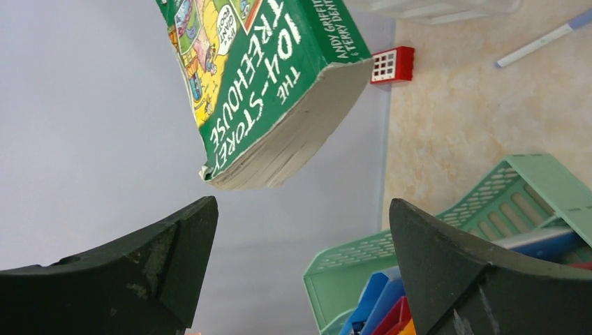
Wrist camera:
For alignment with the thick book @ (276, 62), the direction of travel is left.
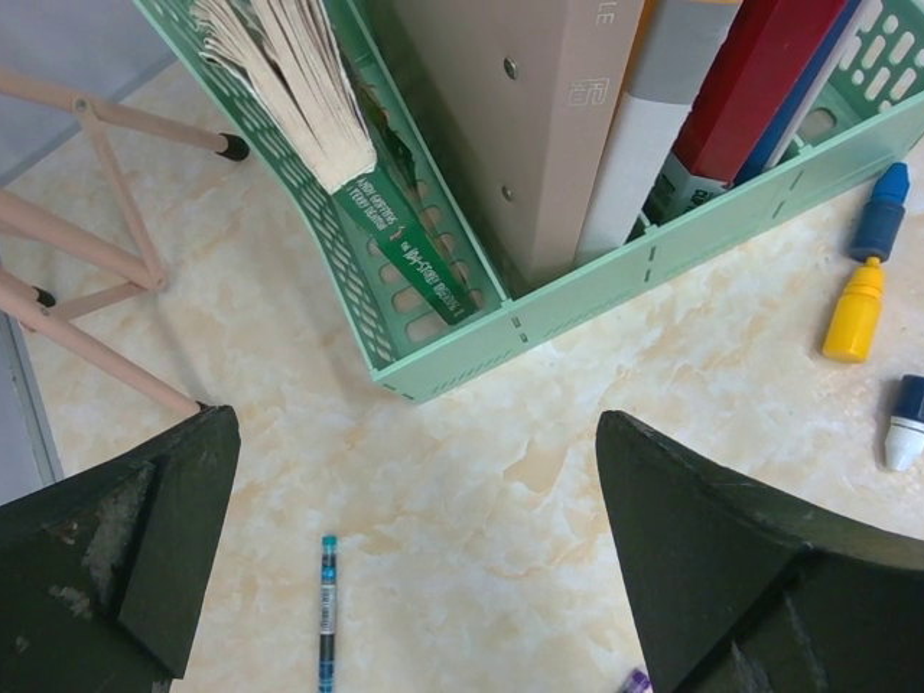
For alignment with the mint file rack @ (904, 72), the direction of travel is right.
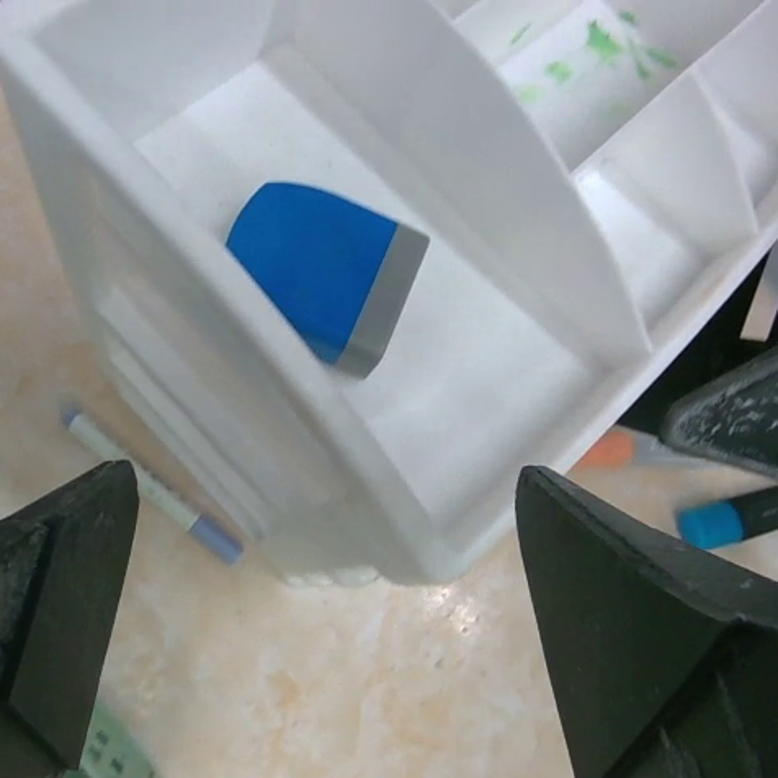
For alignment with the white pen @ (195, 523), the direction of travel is left.
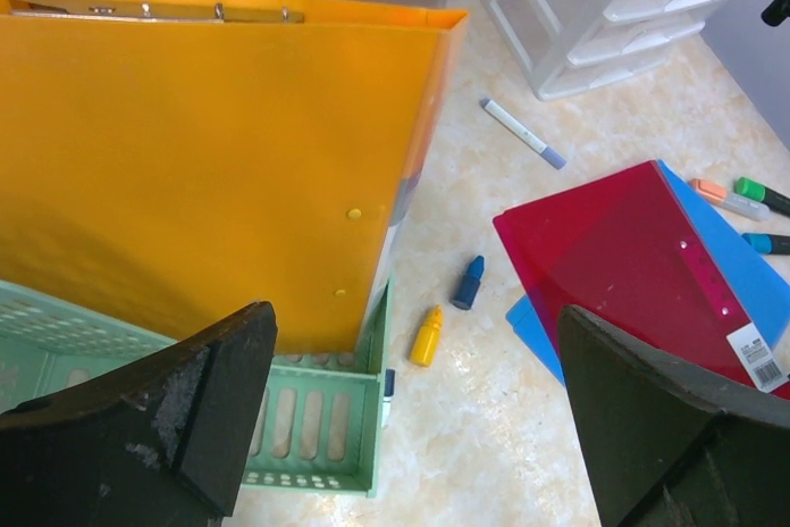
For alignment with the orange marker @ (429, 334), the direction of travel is right.
